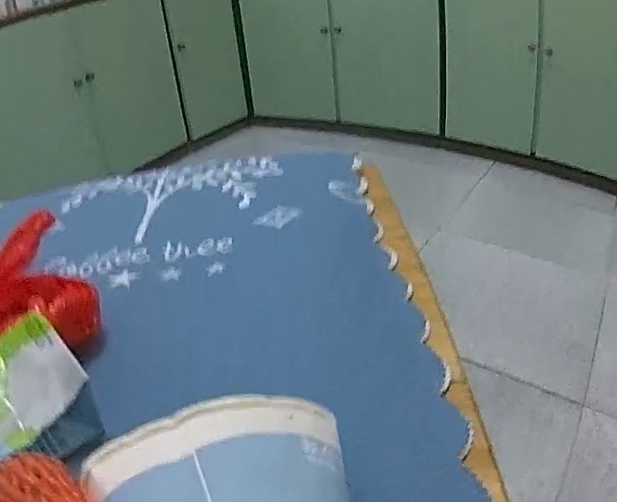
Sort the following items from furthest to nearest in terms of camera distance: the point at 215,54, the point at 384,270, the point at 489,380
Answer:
1. the point at 215,54
2. the point at 489,380
3. the point at 384,270

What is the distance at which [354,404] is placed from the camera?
0.197 m

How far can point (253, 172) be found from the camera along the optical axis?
1.363ft

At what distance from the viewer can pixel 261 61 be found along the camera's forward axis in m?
2.244

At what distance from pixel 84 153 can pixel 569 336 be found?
156.0 centimetres

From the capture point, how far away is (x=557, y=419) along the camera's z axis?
796mm

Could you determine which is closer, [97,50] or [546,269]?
[546,269]

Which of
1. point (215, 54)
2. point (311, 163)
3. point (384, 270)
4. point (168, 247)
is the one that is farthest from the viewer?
point (215, 54)

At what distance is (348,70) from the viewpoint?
2045 millimetres

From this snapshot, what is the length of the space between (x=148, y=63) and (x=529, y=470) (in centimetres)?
181.4

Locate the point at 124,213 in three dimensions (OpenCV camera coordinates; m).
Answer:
(-0.138, -0.033, 0.374)

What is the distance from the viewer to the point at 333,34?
1996mm

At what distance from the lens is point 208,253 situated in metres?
0.307

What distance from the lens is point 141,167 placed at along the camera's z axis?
1.892 m

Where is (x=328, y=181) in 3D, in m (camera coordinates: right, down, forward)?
(0.016, -0.054, 0.389)

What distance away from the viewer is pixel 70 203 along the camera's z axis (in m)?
0.404

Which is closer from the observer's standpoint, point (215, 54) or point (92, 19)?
point (92, 19)

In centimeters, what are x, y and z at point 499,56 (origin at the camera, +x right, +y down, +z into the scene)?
(68.5, -74.0, 168.0)

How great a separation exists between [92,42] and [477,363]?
5.107 feet

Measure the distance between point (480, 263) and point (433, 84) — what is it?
3.062ft

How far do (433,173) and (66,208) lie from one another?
1.545 m

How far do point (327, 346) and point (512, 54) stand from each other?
5.817ft

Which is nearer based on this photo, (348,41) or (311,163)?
(311,163)
